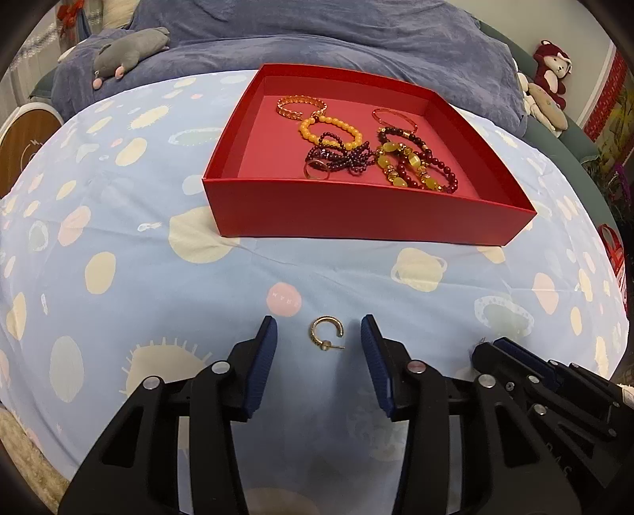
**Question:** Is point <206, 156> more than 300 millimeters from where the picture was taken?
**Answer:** No

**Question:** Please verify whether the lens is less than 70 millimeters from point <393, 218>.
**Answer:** No

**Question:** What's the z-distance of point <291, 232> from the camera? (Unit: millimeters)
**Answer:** 148

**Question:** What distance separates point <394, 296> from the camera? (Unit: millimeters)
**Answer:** 141

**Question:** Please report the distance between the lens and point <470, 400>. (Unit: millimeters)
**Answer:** 61

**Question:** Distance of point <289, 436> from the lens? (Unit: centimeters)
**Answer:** 9.5

